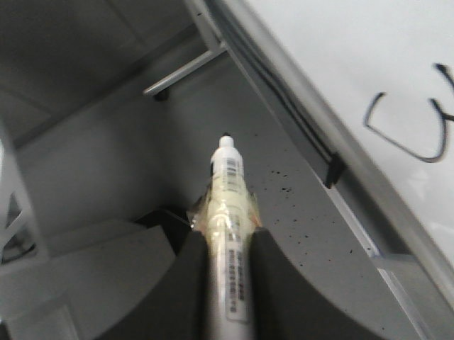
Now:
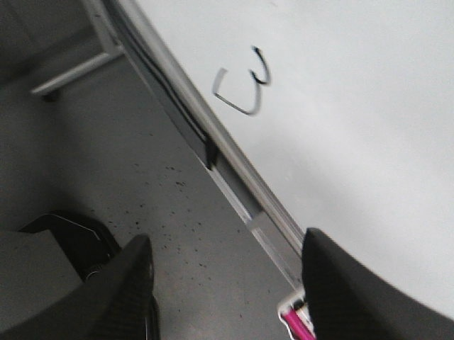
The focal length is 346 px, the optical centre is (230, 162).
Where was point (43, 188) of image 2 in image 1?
[155, 182]
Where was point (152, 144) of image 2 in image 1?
[258, 144]
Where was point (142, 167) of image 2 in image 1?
[246, 168]
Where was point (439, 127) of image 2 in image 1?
out of view
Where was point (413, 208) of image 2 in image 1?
out of view
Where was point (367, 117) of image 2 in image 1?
out of view
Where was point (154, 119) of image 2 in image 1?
[261, 118]
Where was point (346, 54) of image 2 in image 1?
out of view
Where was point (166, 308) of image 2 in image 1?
hidden
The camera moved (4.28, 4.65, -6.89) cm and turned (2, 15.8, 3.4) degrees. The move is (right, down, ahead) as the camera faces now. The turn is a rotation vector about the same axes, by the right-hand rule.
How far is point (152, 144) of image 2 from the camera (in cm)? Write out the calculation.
Same point in image 1: (258, 144)
Lens distortion: small
Corrected for the turn = (258, 144) rotated by (-2, -15.8, -3.4) degrees = (161, 157)
Parallax in y = 157 − 144 = 13 px
Pixels from centre = 157 − 162 = -5 px
Depth = (focal length × move down − pixels from centre × move ahead) / parallax = (346 × 4.65 − (-5) × (-6.89)) / 13 = (1608.9 − 34.45) / 13 = 1574.45 / 13 = 121.1 cm
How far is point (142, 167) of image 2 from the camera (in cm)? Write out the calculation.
Same point in image 1: (246, 168)
Lens distortion: small
Corrected for the turn = (246, 168) rotated by (-2, -15.8, -3.4) degrees = (150, 182)
Parallax in y = 182 − 167 = 15 px
Pixels from centre = 182 − 162 = 20 px
Depth = (focal length × move down − pixels from centre × move ahead) / parallax = (346 × 4.65 − 20 × (-6.89)) / 15 = (1608.9 − (-137.8)) / 15 = 1746.7 / 15 = 116.4 cm
